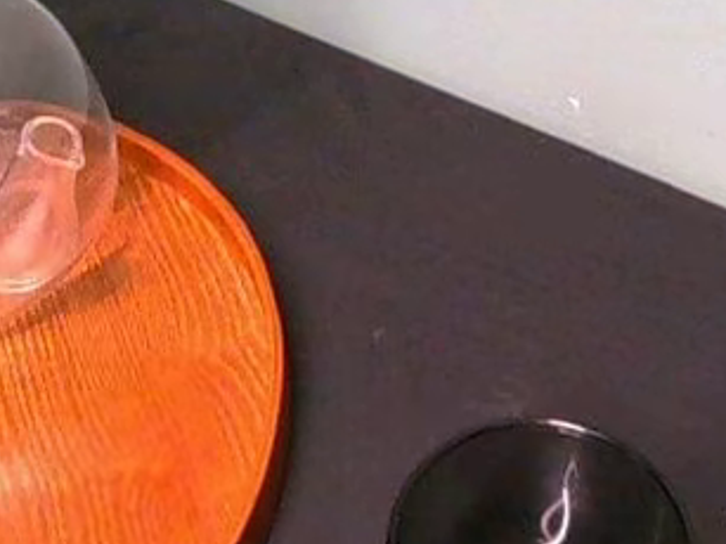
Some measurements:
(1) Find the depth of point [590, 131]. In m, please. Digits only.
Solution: 0.388
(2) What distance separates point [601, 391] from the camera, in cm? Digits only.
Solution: 29.1
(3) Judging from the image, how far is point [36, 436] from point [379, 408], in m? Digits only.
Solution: 0.101
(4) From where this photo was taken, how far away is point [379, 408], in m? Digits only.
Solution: 0.293
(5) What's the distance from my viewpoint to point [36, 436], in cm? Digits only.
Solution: 29.1
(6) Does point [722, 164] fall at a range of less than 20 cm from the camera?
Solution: no
